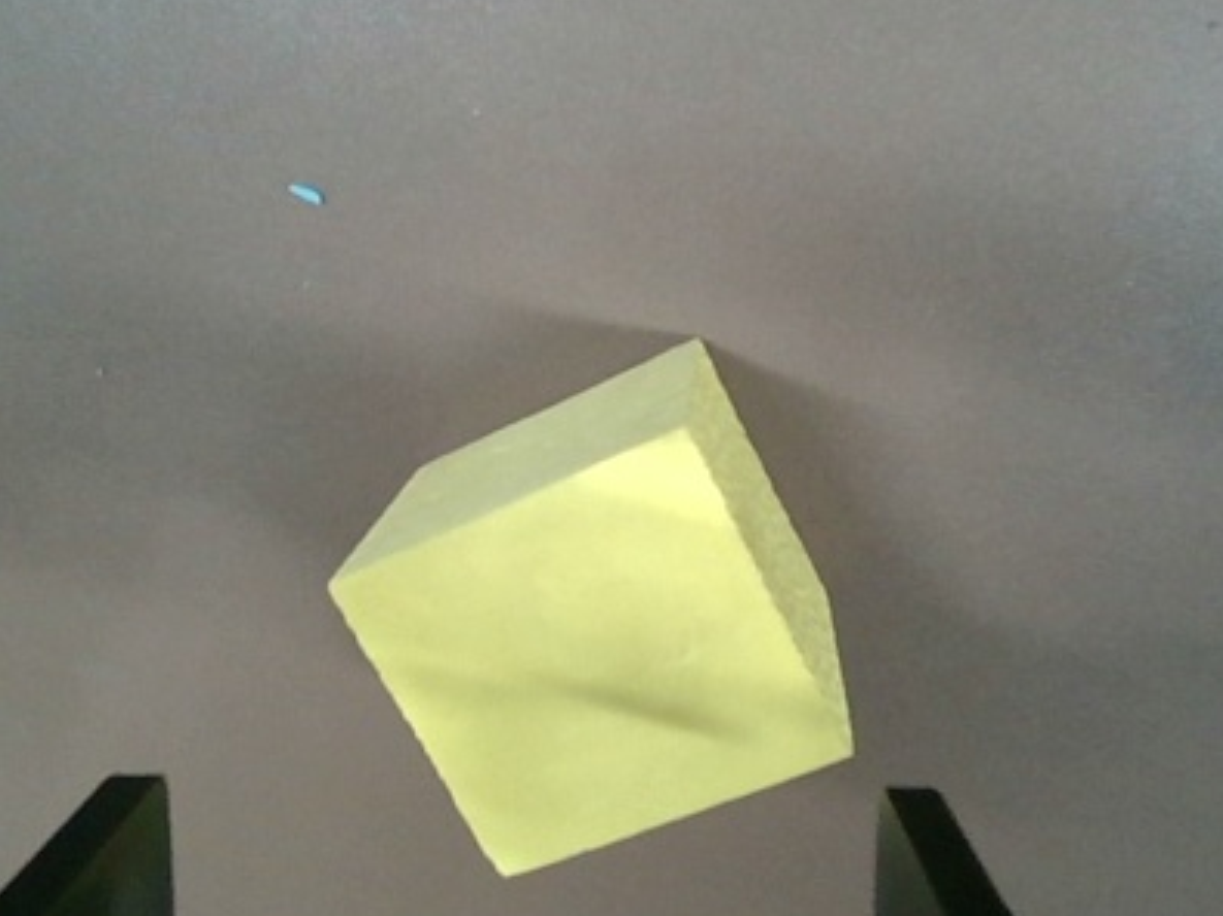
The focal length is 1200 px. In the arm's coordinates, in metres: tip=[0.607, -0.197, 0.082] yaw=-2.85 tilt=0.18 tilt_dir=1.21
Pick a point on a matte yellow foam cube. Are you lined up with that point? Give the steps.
Matte yellow foam cube: at (586, 611)
Spot straight below the gripper: (557, 738)
Error right in the picture ≈ 0.005 m
Error up in the picture ≈ 0.023 m
Picture right, in the arm's axes = (cos(yaw), sin(yaw)) = (cos(-2.85), sin(-2.85)) = (-0.958, -0.287)
Picture up, in the arm's axes = (-sin(yaw), cos(yaw)) = (0.287, -0.958)
Move = error right * picture right + error up * picture up = 0.005 * (-0.958, -0.287) + 0.023 * (0.287, -0.958) = (0.002, -0.023) m
New position = tip + move = (0.607, -0.197) + (0.002, -0.023) = (0.609, -0.220) m
Length of the move = sqrt(0.002^2 + (-0.023)^2) = 0.023 m
Lined up (within 0.02 m)? 0.023 >= 0.02, so no
